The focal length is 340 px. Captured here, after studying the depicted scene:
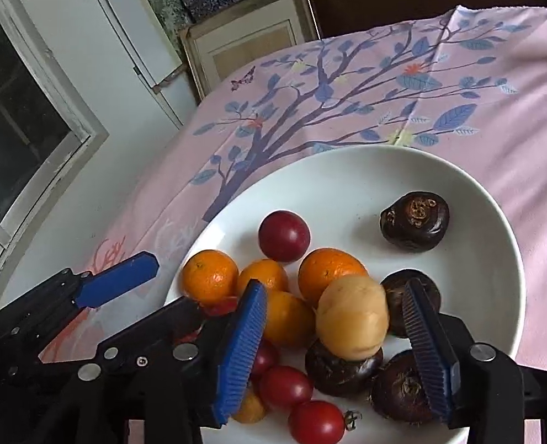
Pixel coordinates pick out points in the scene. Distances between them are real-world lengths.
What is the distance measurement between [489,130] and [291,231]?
204 millimetres

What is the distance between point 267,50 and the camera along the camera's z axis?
1.199 m

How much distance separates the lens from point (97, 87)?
1181 mm

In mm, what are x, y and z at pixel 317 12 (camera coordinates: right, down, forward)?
(128, -750, 1047)

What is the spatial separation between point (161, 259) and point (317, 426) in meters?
0.266

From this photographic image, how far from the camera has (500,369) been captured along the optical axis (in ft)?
0.205

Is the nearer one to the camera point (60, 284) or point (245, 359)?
point (245, 359)

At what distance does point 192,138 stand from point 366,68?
0.294 metres

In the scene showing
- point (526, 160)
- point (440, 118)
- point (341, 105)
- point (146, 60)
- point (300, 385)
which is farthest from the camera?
point (146, 60)

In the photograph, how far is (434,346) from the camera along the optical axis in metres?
0.078

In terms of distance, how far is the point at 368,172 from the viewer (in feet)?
0.869

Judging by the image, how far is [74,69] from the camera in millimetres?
1083

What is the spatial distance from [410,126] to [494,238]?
18.4cm

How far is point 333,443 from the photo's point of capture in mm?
153

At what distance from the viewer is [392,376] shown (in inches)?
6.04

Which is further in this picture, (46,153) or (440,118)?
(46,153)

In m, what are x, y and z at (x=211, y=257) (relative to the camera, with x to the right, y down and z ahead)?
(-0.049, 0.028, 0.263)

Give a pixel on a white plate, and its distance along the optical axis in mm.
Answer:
(389, 168), 250 mm
